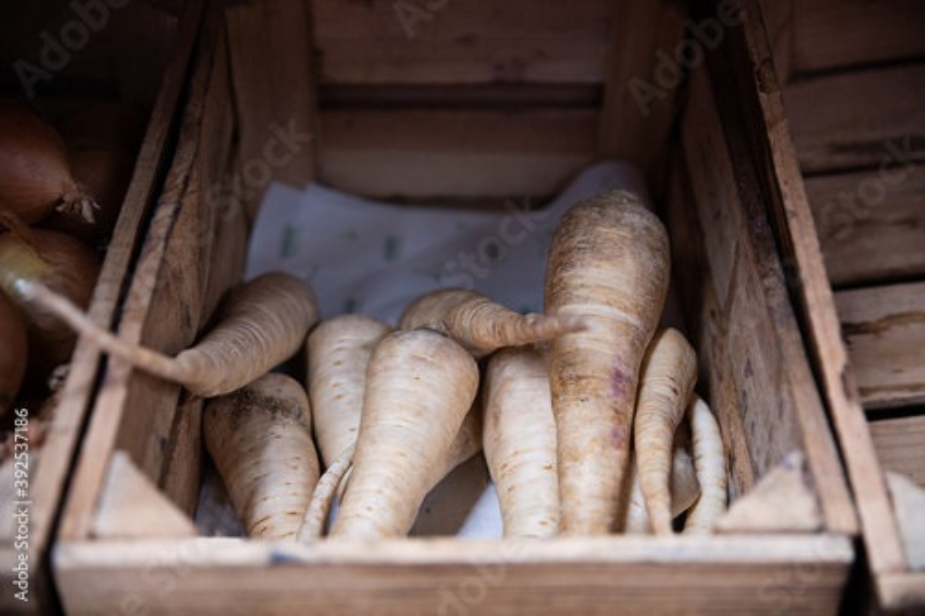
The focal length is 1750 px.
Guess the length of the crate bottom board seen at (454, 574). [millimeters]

318 millimeters.

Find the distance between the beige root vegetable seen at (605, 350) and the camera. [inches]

32.7 inches.

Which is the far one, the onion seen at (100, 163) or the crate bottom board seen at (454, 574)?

The onion.

